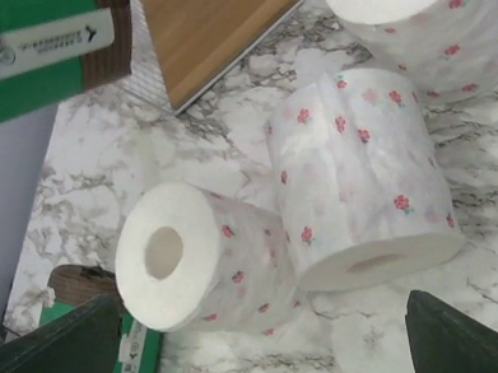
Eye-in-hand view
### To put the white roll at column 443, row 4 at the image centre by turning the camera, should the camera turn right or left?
right

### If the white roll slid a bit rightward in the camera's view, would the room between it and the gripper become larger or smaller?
larger

